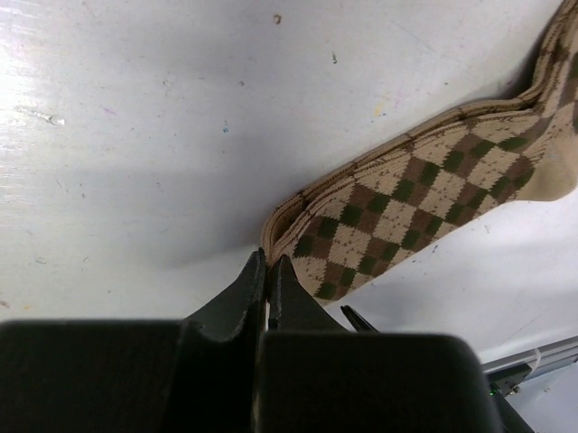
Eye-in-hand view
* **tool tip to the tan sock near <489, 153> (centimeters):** 12.0
